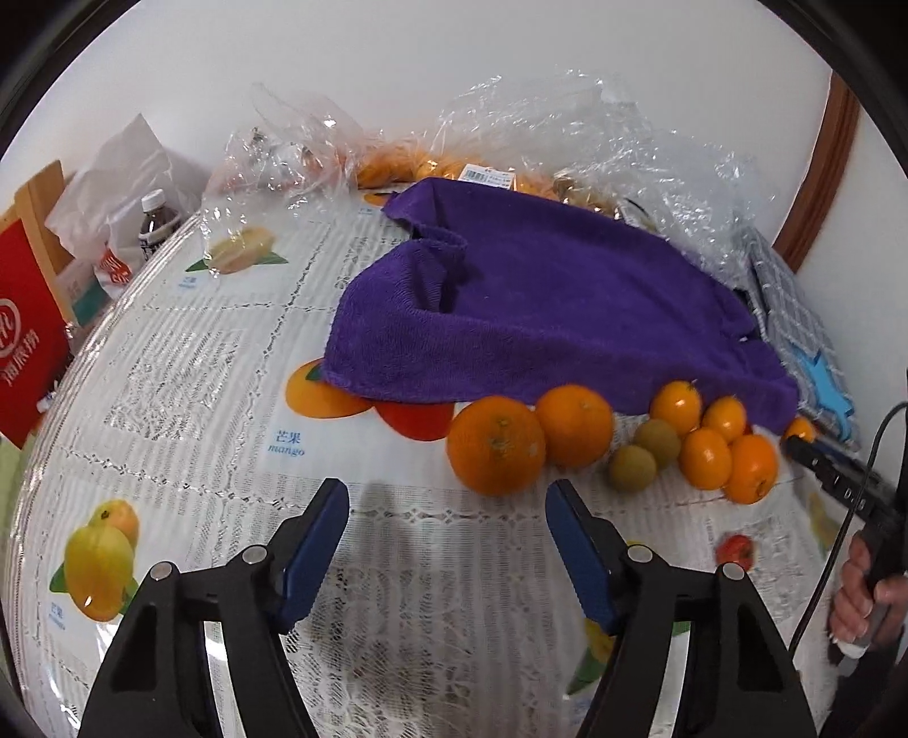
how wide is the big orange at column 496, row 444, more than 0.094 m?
No
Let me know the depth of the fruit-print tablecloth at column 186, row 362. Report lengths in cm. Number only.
15.9
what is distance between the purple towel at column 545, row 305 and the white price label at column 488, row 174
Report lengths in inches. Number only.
8.1
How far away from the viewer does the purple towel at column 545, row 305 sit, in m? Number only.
0.228
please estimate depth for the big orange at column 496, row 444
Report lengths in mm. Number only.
128
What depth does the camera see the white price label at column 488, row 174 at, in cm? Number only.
32.7
